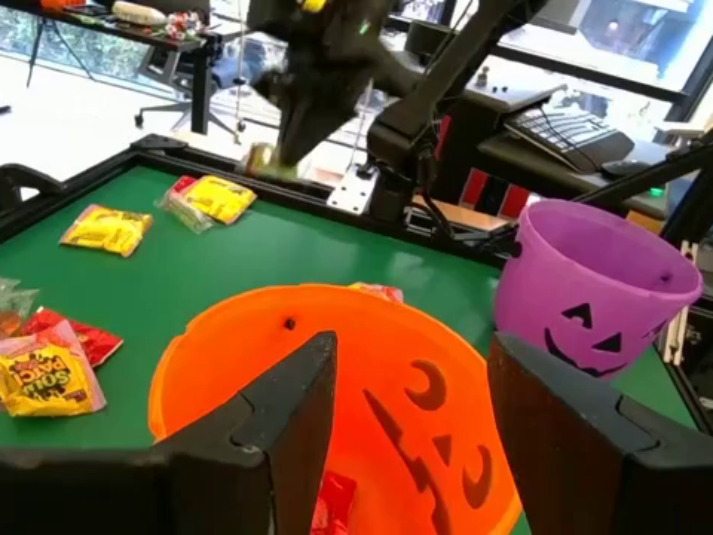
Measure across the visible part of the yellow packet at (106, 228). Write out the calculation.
Real size ~ 7.3 cm
Endpoints: (75, 222), (142, 236)
Size in pixels = sqrt((142 - 75)**2 + (236 - 222)**2) = 68 px
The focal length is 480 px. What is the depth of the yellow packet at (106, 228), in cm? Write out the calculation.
Distance from the camera = focal length * real size / size in pixels = 480 * 7.3 / 68 = 51.5 cm
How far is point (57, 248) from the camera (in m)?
0.49
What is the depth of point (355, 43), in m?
0.39
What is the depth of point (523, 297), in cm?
46.3
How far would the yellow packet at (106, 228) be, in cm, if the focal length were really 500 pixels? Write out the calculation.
Distance from the camera = focal length * real size / size in pixels = 500 * 7.3 / 68 = 53.7 cm
